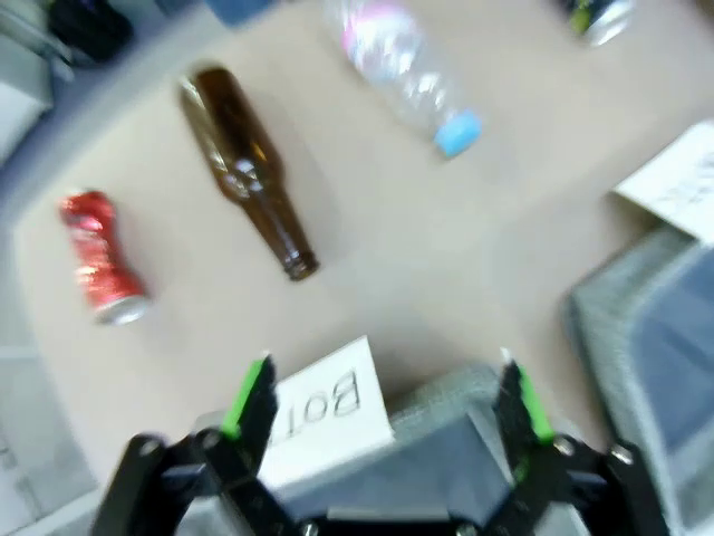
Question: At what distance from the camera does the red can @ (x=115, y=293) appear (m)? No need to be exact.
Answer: 0.30m

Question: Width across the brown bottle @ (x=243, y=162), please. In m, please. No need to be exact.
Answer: 0.05m

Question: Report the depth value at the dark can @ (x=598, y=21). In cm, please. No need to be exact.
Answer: 25cm

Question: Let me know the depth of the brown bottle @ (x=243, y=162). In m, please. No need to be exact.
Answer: 0.28m

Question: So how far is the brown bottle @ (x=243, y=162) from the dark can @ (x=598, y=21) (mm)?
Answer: 319mm

